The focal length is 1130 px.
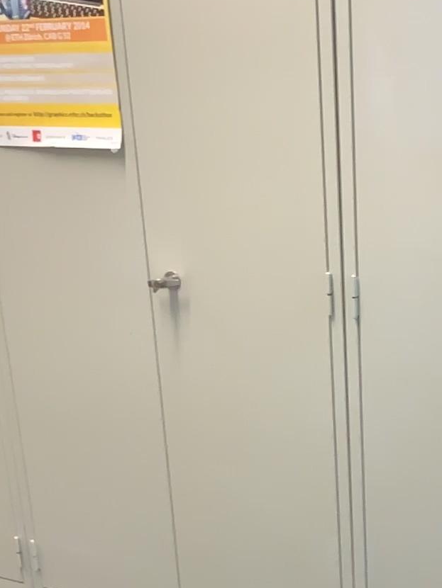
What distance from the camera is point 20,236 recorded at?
111 inches

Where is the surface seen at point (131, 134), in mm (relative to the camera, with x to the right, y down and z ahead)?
(-191, -344, 2566)

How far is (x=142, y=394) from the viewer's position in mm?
2722

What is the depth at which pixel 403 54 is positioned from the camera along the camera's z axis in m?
2.17

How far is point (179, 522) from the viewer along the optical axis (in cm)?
276

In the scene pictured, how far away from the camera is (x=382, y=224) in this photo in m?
2.27

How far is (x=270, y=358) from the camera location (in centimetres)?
249

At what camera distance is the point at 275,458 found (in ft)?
8.36

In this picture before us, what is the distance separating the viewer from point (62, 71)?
2622 mm

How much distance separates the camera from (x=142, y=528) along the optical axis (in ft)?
9.29
